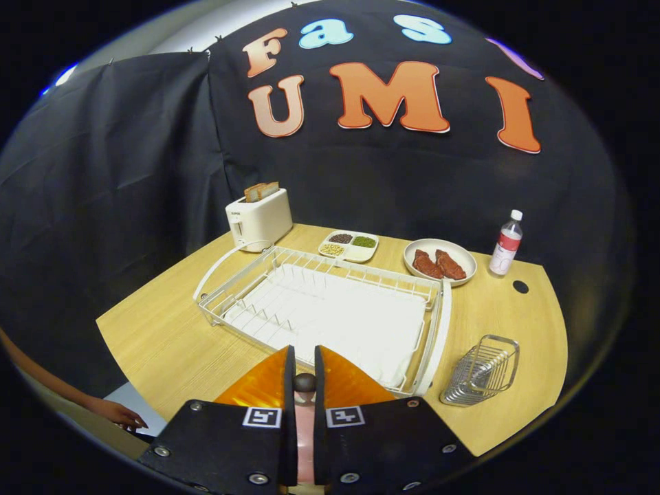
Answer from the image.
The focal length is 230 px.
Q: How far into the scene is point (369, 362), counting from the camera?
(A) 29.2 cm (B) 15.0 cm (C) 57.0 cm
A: A
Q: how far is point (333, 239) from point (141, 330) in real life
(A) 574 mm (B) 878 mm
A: A
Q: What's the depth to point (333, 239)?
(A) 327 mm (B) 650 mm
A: B
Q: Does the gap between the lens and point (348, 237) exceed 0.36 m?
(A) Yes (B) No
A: A
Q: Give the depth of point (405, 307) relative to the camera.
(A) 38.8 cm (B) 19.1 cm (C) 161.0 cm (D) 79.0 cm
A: A
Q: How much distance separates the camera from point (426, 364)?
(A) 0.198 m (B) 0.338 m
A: A
